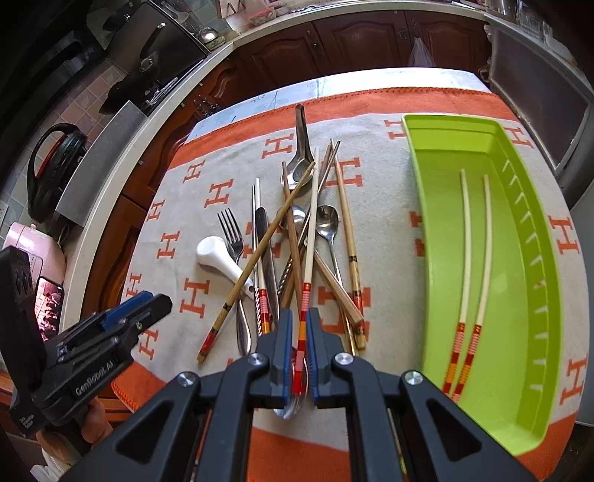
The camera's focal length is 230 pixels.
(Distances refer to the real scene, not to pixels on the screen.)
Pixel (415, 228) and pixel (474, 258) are 6.2 centimeters apart.
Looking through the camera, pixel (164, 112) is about 44.1 centimeters away.
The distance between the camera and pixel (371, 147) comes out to 23.6 centimeters.
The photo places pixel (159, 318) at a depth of 15.7 centimeters.
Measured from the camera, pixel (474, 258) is 15.1 centimeters away.
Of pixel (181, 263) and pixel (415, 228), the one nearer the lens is pixel (415, 228).
